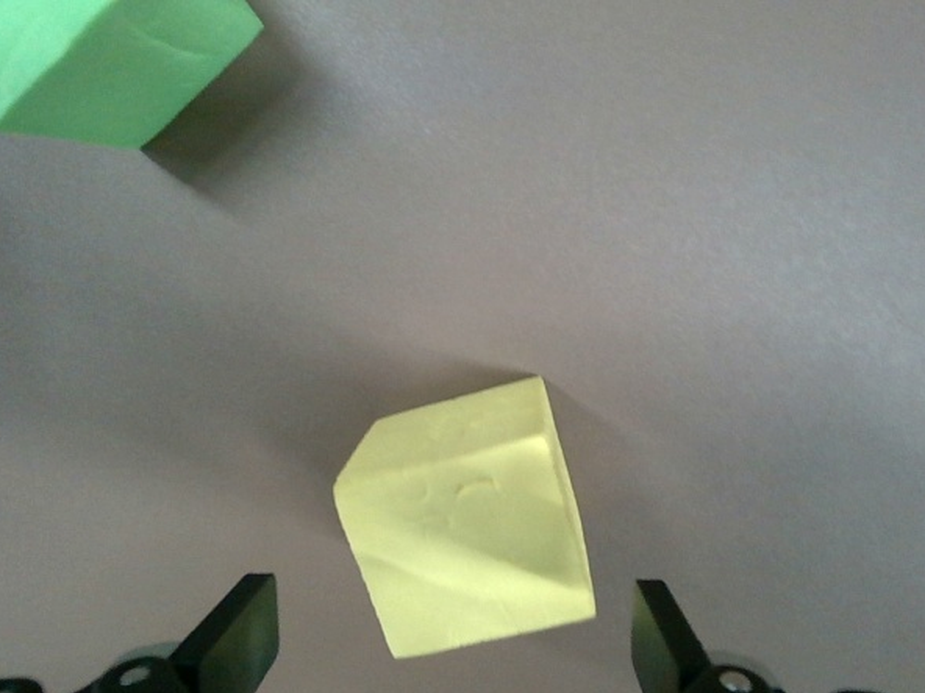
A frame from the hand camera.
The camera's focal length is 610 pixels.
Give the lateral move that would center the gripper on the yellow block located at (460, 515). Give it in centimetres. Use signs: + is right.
+0.1
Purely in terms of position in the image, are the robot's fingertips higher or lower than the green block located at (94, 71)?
lower
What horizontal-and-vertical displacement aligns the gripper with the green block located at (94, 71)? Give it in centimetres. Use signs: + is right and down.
-9.0, -14.1
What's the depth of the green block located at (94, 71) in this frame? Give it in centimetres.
15.0
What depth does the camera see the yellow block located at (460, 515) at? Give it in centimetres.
16.5
